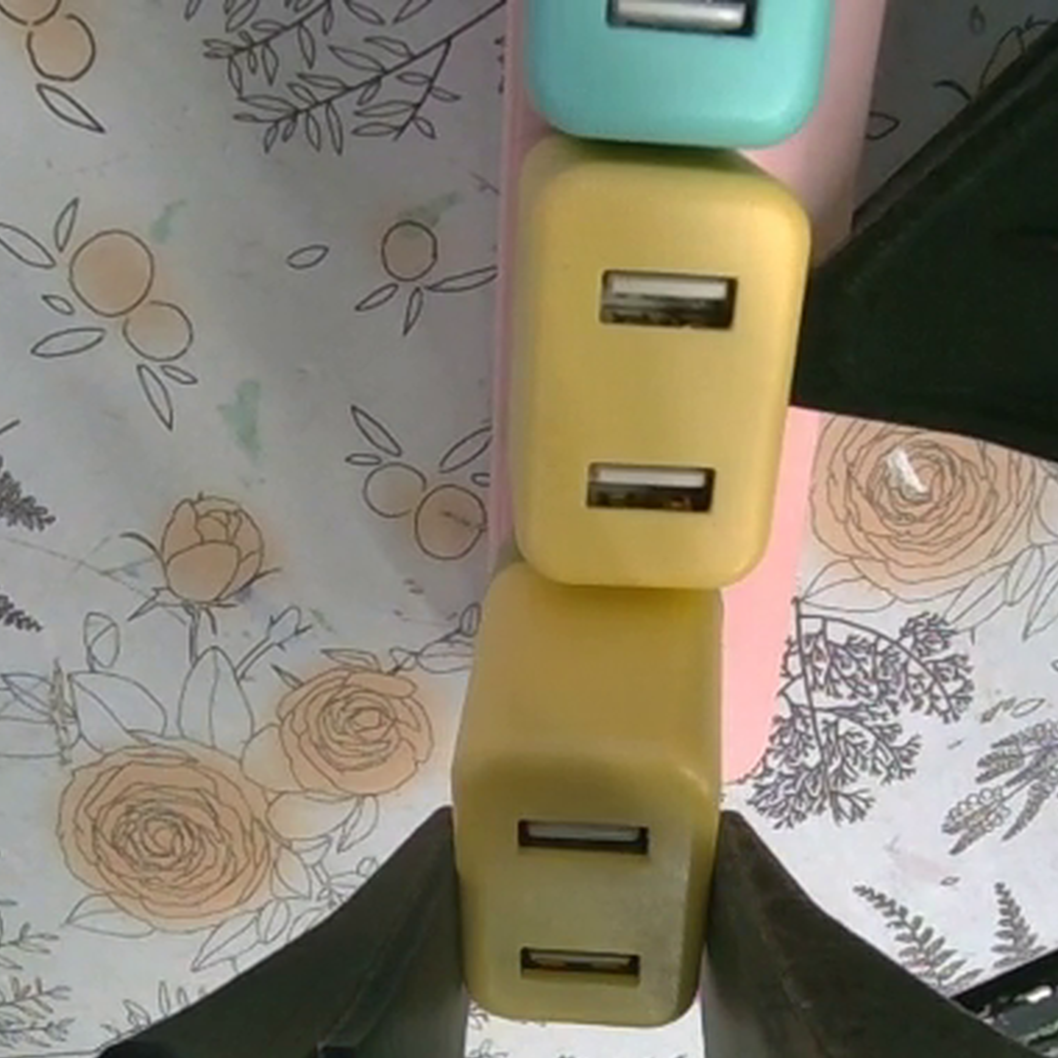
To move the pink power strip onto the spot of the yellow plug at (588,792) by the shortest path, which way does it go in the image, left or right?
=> left
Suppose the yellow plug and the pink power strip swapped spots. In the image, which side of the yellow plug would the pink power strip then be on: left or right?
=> left
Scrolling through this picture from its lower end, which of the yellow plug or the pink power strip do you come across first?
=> the yellow plug
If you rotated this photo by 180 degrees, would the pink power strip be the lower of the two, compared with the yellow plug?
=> yes
